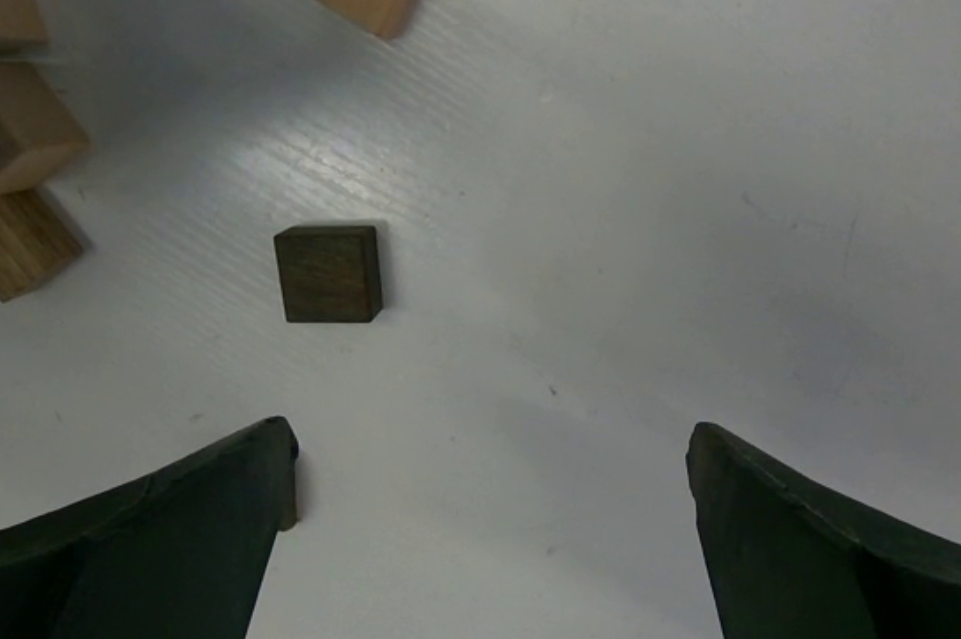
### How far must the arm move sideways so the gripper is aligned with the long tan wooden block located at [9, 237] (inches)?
Just about 6.5 inches to the left.

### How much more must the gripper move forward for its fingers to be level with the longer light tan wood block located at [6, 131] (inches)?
I'd say 3.8 inches.

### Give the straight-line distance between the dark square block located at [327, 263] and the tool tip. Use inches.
I'd put it at 4.1 inches.

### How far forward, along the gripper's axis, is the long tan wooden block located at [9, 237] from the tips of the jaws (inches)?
About 3.7 inches.

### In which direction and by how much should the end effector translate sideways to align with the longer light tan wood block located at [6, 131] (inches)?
For the longer light tan wood block located at [6, 131]: 5.7 inches to the left.

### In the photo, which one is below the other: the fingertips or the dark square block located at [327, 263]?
In the photo, the fingertips are below the dark square block located at [327, 263].

